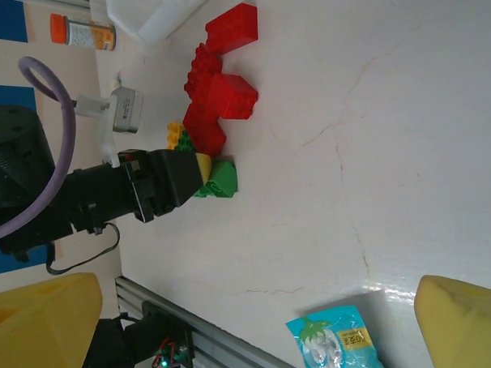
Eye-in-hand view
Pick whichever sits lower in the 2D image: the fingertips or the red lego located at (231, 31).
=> In the 2D image, the fingertips appear lower than the red lego located at (231, 31).
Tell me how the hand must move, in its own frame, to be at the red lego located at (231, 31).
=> You'd move 26 mm left, 58 mm up and 276 mm forward.
